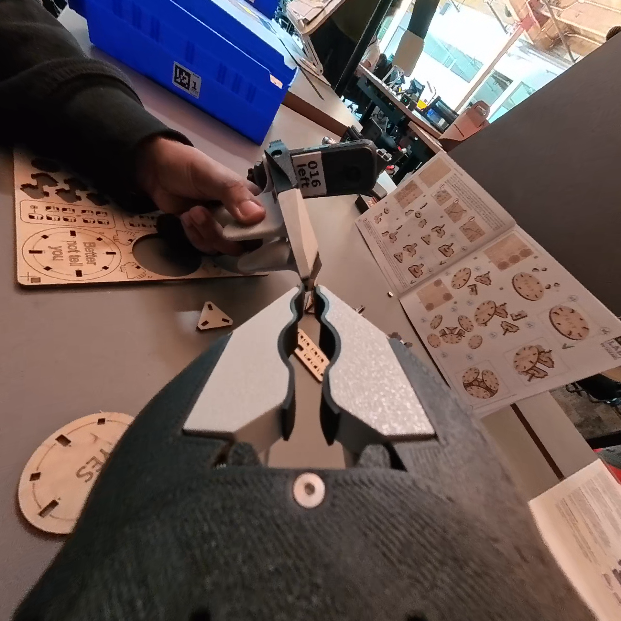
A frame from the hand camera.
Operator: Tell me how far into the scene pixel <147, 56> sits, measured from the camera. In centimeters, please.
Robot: ~38 cm.
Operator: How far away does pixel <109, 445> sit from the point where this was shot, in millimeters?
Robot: ~141 mm.
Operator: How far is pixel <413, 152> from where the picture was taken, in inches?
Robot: ~88 in.
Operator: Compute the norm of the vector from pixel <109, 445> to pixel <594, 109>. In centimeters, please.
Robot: ~61 cm.
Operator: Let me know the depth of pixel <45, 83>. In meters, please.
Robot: ~0.19 m.
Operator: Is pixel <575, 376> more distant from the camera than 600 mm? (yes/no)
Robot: No.
